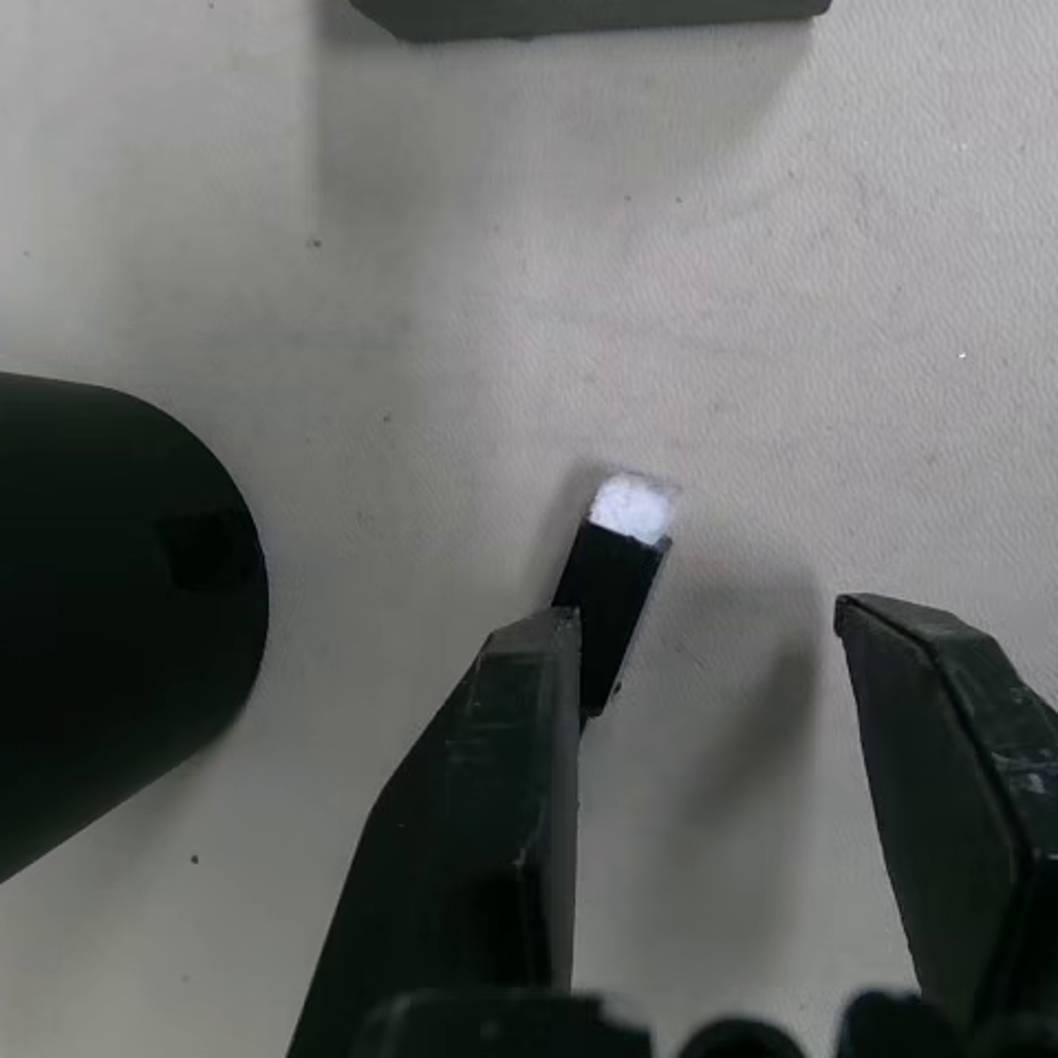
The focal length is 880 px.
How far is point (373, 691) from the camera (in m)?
0.129
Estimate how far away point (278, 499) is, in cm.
12.7
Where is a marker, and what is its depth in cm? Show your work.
Position in the image: (616, 578)
Edge pixels: (561, 577), (643, 609)
Size in pixels = √((643 - 561)² + (609 - 577)²) = 88 px
Actual size ≈ 1.1 cm
Distance from the camera = focal length × actual size / size in pixels = 880 × 1.1 / 88 = 11.0 cm
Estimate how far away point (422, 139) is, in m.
0.115
